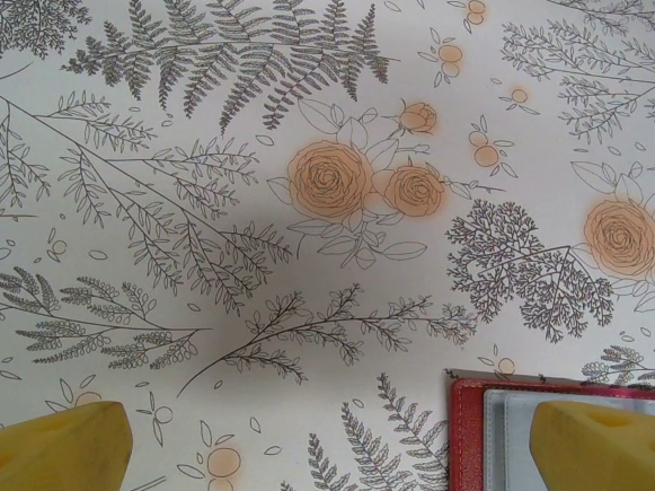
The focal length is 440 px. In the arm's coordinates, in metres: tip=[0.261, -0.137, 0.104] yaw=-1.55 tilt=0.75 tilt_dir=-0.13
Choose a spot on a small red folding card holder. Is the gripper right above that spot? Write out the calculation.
Small red folding card holder: at (468, 392)
Where the gripper would land: (315, 403)
Gap right in the picture ≈ 0.064 m
Gap up in the picture ≈ 0.004 m
Picture right, in the arm's axes = (cos(yaw), sin(yaw)) = (cos(-1.55), sin(-1.55)) = (0.021, -1.000)
Picture up, in the arm's axes = (-sin(yaw), cos(yaw)) = (1.000, 0.021)
Move = gap right × picture right + gap up × picture up = 0.064 × (0.021, -1.000) + 0.004 × (1.000, 0.021) = (0.005, -0.064) m
New position = tip + move = (0.261, -0.137) + (0.005, -0.064) = (0.266, -0.201) m
Length of the move = √(0.005² + (-0.064)²) = 0.064 m
Lined up (within 0.02 m)? 0.064 ≥ 0.02, so no
